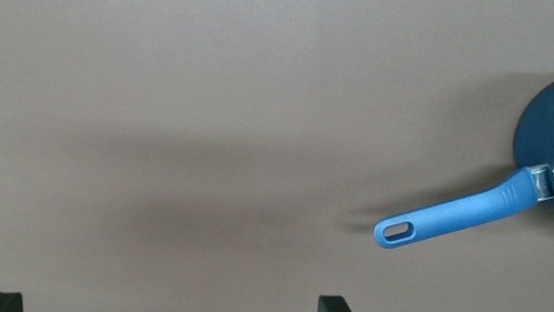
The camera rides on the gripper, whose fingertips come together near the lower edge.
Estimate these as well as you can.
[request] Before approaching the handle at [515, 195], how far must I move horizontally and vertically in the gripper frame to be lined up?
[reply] 11.7 inches to the right, 1.4 inches down
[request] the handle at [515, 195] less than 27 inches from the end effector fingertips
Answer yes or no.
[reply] Yes
